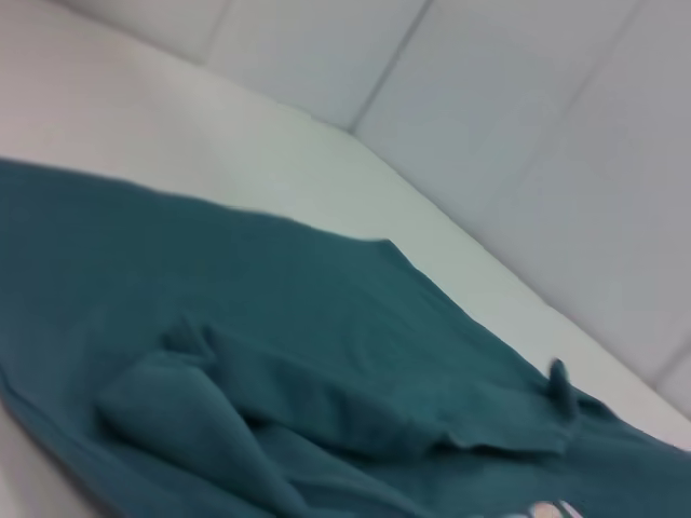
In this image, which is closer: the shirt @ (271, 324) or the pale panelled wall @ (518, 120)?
shirt
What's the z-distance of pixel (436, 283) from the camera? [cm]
77.5
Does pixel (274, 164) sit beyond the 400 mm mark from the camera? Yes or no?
Yes
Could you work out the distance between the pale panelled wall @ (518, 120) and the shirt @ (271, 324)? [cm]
82.0
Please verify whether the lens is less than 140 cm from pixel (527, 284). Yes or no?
Yes
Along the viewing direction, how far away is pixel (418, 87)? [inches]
50.4
